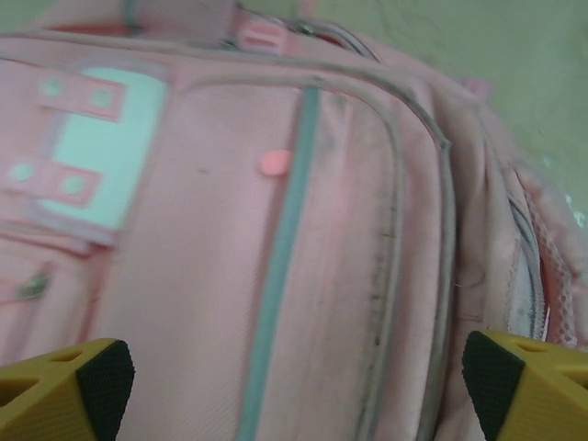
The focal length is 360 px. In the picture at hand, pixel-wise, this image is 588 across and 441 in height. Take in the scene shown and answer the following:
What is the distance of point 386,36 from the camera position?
0.897 feet

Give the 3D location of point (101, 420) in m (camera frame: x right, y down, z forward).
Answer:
(-0.043, 0.045, 0.081)

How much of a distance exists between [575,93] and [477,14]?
3.55 inches

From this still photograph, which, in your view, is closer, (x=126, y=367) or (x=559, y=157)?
(x=126, y=367)

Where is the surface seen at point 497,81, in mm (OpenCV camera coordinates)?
(143, -96, 246)

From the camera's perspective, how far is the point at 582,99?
232 millimetres

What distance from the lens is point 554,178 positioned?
221 mm

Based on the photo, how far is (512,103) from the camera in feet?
0.787

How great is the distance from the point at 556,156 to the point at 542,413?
0.701ft

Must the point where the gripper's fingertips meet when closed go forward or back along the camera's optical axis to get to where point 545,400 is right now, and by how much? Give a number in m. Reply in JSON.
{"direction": "back", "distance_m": 0.028}

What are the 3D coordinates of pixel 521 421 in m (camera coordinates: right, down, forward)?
(0.046, 0.040, 0.072)

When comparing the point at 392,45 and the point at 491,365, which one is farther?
the point at 392,45

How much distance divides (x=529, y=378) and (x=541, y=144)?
212mm

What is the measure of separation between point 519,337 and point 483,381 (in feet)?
0.044

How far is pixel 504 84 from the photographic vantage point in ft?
0.803

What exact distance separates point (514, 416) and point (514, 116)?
0.222m

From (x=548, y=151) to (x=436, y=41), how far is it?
0.111 m

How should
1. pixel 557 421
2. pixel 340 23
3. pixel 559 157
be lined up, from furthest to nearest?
pixel 340 23 > pixel 559 157 > pixel 557 421

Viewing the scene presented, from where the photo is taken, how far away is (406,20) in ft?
0.900

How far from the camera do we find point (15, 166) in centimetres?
21.4

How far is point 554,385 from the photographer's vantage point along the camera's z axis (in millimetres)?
63

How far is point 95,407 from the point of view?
0.079 meters

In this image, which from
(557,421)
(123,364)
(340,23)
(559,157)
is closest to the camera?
(557,421)

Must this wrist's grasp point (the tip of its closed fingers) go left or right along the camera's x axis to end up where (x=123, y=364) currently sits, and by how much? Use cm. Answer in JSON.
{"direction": "left", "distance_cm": 4.4}

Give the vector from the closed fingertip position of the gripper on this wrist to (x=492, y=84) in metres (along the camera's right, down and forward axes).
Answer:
(0.138, -0.129, 0.153)

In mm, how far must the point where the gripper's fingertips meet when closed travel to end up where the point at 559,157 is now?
225

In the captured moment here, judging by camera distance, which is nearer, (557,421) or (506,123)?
(557,421)
